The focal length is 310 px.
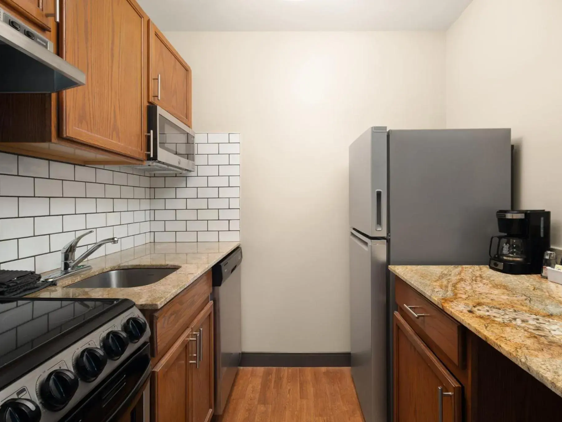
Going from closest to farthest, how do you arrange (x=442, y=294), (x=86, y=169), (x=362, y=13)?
1. (x=442, y=294)
2. (x=86, y=169)
3. (x=362, y=13)

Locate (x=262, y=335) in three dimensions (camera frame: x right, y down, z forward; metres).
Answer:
(-0.14, 0.98, 2.49)

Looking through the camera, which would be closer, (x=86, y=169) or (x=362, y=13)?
(x=86, y=169)

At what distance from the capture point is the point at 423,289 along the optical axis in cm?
113

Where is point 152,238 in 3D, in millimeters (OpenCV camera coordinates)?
(-993, 216, 2492)

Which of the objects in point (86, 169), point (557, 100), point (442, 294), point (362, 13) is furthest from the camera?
point (362, 13)

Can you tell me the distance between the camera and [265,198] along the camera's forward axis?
247cm

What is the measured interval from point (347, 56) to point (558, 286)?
204cm

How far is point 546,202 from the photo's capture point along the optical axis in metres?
1.45

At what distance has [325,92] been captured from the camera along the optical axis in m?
2.44

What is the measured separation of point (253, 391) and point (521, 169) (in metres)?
2.12

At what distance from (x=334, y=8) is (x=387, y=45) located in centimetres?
54

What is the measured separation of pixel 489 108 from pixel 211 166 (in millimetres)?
1937

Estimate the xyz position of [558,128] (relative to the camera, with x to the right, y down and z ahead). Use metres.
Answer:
(1.26, -0.37, 1.37)

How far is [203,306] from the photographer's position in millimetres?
1598

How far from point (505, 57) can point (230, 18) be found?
180cm

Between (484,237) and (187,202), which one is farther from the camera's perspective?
(187,202)

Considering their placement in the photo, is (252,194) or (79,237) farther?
(252,194)

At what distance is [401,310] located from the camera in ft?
4.74

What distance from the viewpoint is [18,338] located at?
2.27 ft

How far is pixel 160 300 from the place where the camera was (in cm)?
103

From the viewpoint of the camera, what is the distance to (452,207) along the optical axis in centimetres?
158

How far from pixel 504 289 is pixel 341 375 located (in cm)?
158
